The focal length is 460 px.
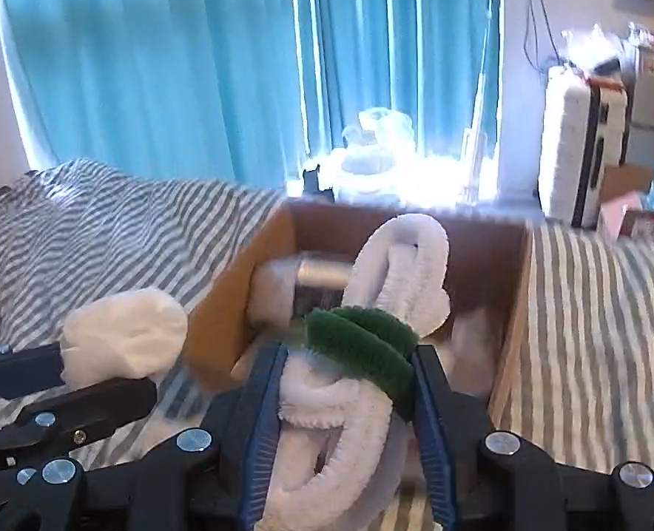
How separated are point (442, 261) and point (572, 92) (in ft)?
5.24

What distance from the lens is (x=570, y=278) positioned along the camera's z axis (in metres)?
0.43

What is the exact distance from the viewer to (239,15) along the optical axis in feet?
4.95

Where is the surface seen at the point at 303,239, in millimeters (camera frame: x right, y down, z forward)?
(-22, -25, 432)

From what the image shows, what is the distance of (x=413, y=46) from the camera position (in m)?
1.92

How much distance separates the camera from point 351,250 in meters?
0.42

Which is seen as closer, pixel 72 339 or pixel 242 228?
pixel 72 339

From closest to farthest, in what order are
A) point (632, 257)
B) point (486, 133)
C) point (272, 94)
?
1. point (632, 257)
2. point (272, 94)
3. point (486, 133)

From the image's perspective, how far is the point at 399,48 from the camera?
194.6 cm

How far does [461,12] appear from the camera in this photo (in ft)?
5.80

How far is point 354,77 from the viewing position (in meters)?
2.11

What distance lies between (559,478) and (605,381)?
0.36 metres

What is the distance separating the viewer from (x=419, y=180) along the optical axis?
83.21 inches

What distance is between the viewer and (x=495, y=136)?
78.15 inches

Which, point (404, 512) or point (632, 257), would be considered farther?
point (632, 257)

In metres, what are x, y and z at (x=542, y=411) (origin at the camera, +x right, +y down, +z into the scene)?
(0.173, 0.122, 0.329)

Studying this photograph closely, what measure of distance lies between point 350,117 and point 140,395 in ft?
7.32

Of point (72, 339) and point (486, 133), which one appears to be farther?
point (486, 133)

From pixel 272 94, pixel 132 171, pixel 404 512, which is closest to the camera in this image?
pixel 404 512

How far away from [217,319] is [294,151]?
6.123 feet

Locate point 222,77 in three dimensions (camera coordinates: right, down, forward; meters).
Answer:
(-0.384, -0.672, 1.519)

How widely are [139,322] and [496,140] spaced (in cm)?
210.7

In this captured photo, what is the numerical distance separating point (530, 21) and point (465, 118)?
575 mm
